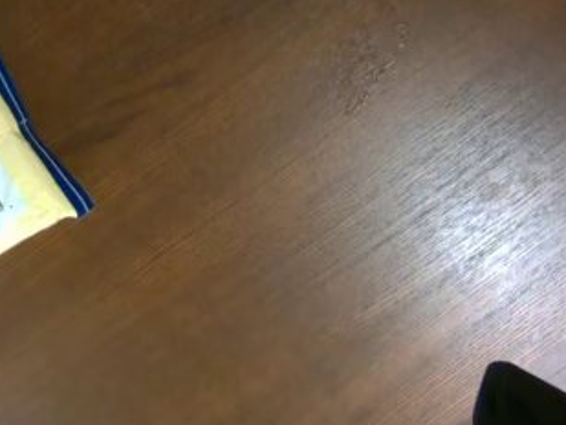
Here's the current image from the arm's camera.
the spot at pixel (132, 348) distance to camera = 36 centimeters
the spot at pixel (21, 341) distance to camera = 34 centimeters
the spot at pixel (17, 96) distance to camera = 29 centimeters
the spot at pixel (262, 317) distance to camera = 37 centimeters
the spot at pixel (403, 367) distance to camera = 41 centimeters
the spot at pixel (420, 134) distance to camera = 37 centimeters
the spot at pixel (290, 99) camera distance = 34 centimeters
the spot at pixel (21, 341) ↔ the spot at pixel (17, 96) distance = 15 centimeters
